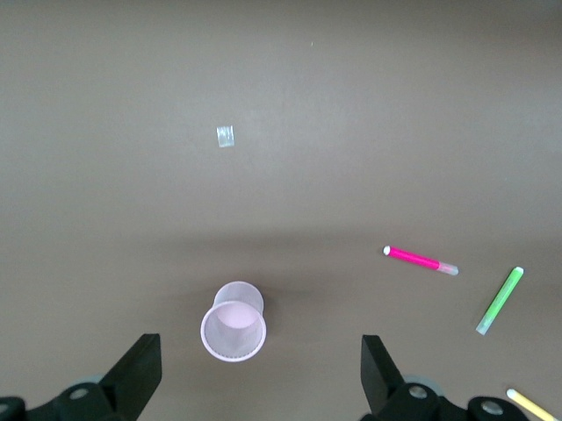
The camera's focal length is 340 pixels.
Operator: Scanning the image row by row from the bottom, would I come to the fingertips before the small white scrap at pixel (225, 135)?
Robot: Yes.
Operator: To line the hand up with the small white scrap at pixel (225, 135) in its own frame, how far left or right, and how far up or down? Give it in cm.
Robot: The alignment correction needed for the small white scrap at pixel (225, 135) in the gripper frame is 8.1 centimetres to the left and 15.2 centimetres up.
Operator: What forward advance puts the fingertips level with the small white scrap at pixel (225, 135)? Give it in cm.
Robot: Estimated 37.8 centimetres.
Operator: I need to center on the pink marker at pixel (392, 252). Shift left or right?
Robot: Confirmed: right.
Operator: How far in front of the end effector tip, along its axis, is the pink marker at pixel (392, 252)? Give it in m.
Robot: Still 0.389 metres.
